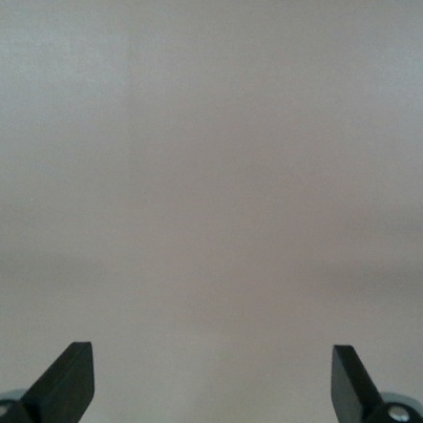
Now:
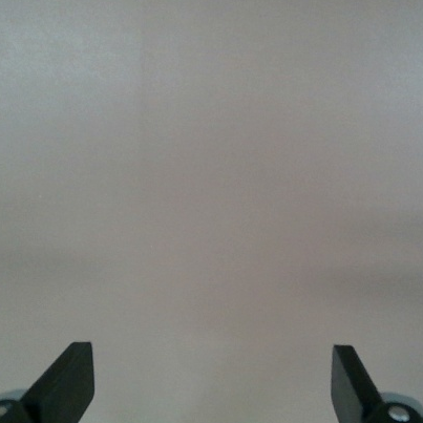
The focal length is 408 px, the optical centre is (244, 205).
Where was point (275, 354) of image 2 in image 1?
[271, 351]
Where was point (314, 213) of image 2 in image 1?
[305, 209]
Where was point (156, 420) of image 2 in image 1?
[155, 419]
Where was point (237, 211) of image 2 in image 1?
[229, 209]
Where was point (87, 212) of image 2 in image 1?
[79, 214]
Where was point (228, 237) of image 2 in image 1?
[220, 236]
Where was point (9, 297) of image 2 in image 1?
[5, 300]
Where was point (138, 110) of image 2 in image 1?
[126, 111]
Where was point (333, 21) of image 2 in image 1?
[319, 17]
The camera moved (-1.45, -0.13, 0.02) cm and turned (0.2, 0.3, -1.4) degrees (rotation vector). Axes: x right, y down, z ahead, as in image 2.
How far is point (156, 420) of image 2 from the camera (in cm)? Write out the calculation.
In image 1: (155, 419)
Lens distortion: small
Corrected for the turn = (155, 419) rotated by (-0.2, -0.3, 1.4) degrees = (147, 419)
Disparity in x = 147 - 156 = -9 px, too small to triangulate
Estimated depth ~ 64.3 cm
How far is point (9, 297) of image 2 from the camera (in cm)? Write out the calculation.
In image 1: (5, 300)
Lens distortion: small
Corrected for the turn = (5, 300) rotated by (-0.2, -0.3, 1.4) degrees = (0, 296)
Disparity in x = 0 - 9 = -9 px, too small to triangulate
Estimated depth ~ 59.8 cm
